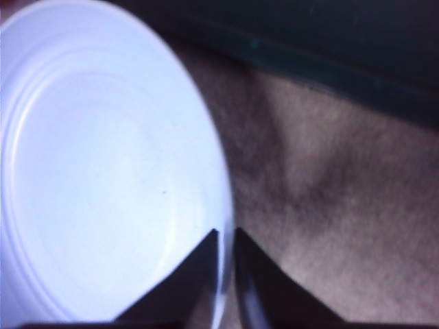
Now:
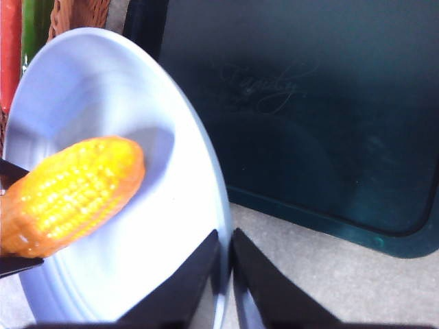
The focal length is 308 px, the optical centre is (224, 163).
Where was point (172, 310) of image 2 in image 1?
on the gripper
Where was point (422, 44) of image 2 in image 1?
out of view
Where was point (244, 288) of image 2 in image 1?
on the gripper
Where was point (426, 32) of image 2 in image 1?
out of view
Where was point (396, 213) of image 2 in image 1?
out of view
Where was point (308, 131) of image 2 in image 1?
out of view
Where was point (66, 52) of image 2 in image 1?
out of view
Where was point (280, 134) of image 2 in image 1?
out of view
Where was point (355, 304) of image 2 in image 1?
out of view
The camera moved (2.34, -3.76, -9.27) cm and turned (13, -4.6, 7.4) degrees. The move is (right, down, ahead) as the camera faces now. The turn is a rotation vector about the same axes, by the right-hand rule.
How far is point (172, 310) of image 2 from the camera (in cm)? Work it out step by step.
Match in image 1: it moves with the camera, so can't triangulate
Estimated depth ≈ 6.9 cm
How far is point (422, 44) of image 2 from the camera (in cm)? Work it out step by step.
Match in image 1: out of view, so can't triangulate
Estimated depth ≈ 17.0 cm
